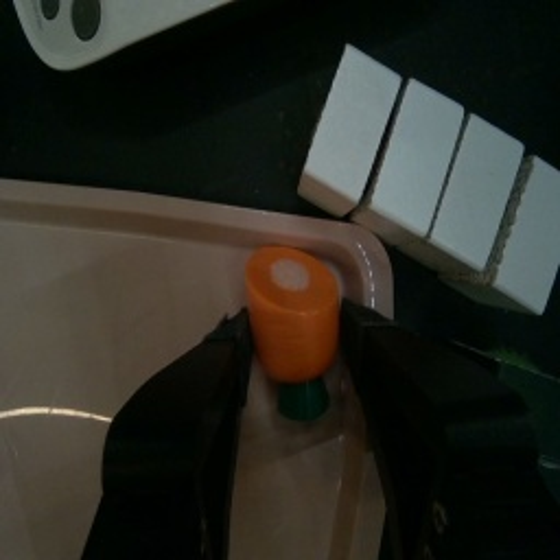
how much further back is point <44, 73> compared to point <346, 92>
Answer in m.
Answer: Roughly 0.030 metres.
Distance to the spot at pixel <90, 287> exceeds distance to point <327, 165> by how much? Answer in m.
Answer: Roughly 0.028 metres.
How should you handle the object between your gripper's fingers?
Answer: Hold it gently but firmly by its sides, and lift it clear of the tray's raised rim before moving it sideways.
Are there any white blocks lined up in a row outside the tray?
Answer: Yes, a row of white blocks sits on the dark surface outside the tray.
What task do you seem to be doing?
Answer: You seem to be picking up a toy carrot from a tray or placing it there.
